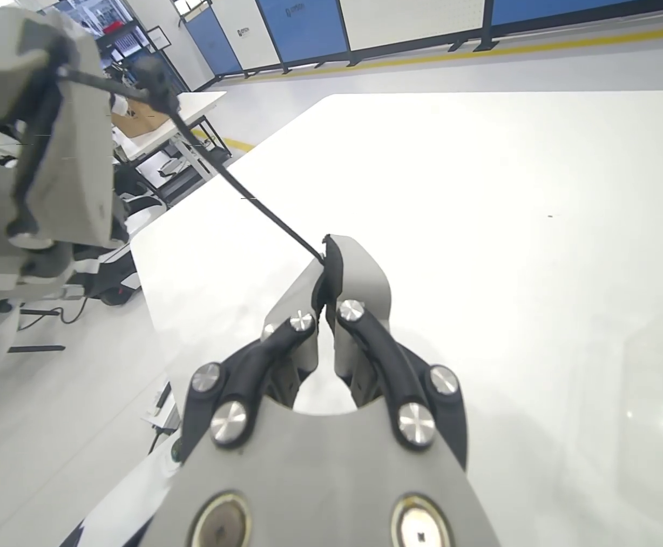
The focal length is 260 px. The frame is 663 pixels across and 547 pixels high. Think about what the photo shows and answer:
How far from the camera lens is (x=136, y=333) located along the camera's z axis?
1.309 meters

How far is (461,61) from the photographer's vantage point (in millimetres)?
1667

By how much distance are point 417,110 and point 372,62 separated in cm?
251.0

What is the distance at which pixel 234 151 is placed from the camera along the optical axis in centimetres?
210.1

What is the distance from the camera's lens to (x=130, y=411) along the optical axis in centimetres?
107.2

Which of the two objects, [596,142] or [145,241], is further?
[145,241]

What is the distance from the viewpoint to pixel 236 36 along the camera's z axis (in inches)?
121.08

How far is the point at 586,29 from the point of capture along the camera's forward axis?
139.5cm

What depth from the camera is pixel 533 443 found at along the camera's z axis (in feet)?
0.476

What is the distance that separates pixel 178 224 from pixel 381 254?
38.8 cm

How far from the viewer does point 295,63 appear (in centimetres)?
286.5

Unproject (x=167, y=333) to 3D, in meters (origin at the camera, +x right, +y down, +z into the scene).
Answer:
(-0.191, 0.070, 0.289)

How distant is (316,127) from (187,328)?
0.439 metres

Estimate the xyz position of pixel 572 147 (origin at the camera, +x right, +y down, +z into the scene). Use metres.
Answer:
(0.259, -0.136, 0.250)

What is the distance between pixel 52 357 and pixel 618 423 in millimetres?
2273

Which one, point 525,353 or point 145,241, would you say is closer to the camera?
point 525,353

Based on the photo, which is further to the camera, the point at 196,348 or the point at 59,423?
the point at 59,423
